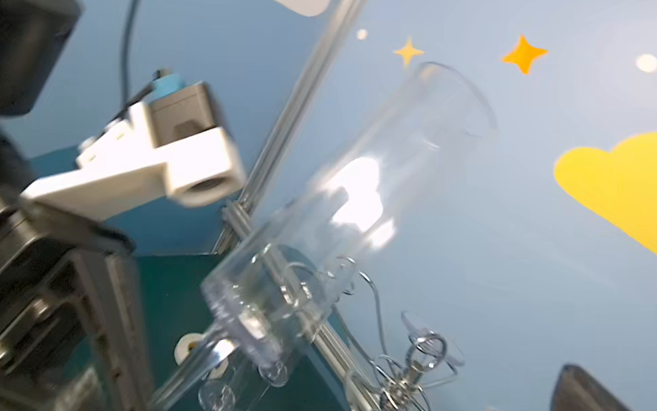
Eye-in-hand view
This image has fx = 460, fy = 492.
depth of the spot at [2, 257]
around 16.9 cm
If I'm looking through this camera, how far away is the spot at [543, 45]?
around 65.8 cm
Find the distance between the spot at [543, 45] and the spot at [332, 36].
around 40.9 cm
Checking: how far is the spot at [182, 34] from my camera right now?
around 72.3 cm
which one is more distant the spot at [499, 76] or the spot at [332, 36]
the spot at [332, 36]
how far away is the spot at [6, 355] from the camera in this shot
around 18.5 cm
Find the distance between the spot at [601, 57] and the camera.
around 60.8 cm
